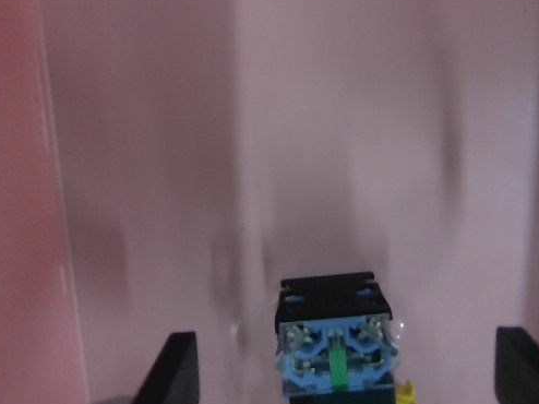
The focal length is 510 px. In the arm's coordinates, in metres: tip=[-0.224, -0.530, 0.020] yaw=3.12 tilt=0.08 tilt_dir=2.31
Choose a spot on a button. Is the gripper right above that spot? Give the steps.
Button: at (335, 355)
Going straight down, the gripper lands at: (343, 342)
Offset right in the image ≈ -0.004 m
Offset up in the image ≈ 0.003 m
Image right, in the arm's axes = (cos(yaw), sin(yaw)) = (cos(3.12), sin(3.12)) = (-1.000, 0.022)
Image up, in the arm's axes = (-sin(yaw), cos(yaw)) = (-0.022, -1.000)
Move = offset right * image right + offset up * image up = -0.004 * (-1.000, 0.022) + 0.003 * (-0.022, -1.000) = (0.004, -0.003) m
New position = tip + move = (-0.224, -0.530) + (0.004, -0.003) = (-0.220, -0.533) m
Length of the move = sqrt(0.004^2 + (-0.003)^2) = 0.005 m
Lined up (within 0.02 m)? 0.005 < 0.02, so yes
